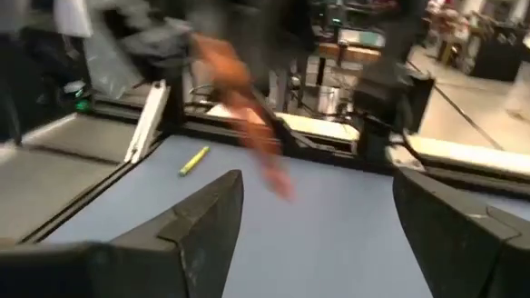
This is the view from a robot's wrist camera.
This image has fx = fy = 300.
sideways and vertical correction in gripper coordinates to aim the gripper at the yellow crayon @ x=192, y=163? Left 15.6 centimetres / down 14.0 centimetres.
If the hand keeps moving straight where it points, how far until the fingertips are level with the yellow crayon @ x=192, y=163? 30.7 centimetres.
